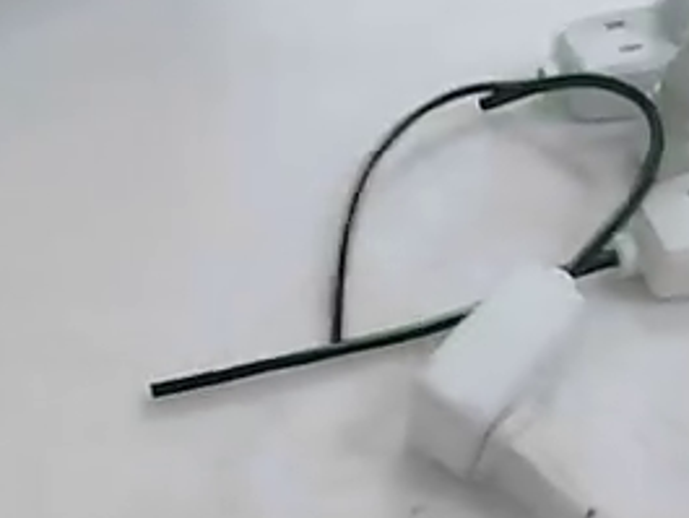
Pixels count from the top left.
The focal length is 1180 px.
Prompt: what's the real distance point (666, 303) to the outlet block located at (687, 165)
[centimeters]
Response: 4.9 cm

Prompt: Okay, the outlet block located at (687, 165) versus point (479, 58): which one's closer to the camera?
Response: The outlet block located at (687, 165)

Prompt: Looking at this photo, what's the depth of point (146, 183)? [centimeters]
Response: 38.5 cm

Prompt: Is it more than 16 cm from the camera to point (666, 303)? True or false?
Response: True

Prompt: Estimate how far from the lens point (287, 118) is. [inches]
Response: 15.9 in

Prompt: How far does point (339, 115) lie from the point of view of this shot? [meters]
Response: 0.405 m

